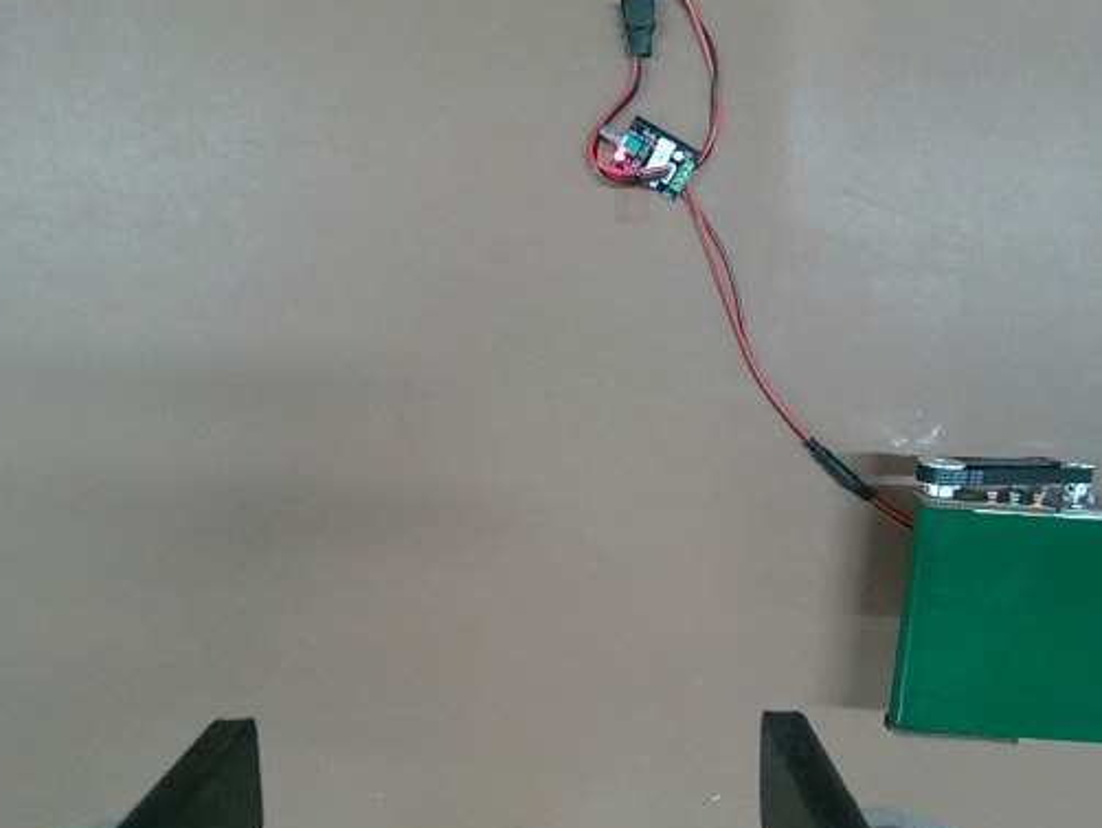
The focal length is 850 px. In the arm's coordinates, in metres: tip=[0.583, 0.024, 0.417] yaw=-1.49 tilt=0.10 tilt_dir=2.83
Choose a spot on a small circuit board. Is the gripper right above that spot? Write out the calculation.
Small circuit board: at (646, 150)
Going straight down, the gripper lands at: (577, 393)
Offset right in the image ≈ 0.047 m
Offset up in the image ≈ 0.159 m
Image right, in the arm's axes = (cos(yaw), sin(yaw)) = (cos(-1.49), sin(-1.49)) = (0.081, -0.997)
Image up, in the arm's axes = (-sin(yaw), cos(yaw)) = (0.997, 0.081)
Move = offset right · image right + offset up · image up = 0.047 · (0.081, -0.997) + 0.159 · (0.997, 0.081) = (0.162, -0.034) m
New position = tip + move = (0.583, 0.024) + (0.162, -0.034) = (0.745, -0.010) m
Length of the move = √(0.162² + (-0.034)²) = 0.166 m
Lined up (within 0.02 m)? 0.166 ≥ 0.02, so no
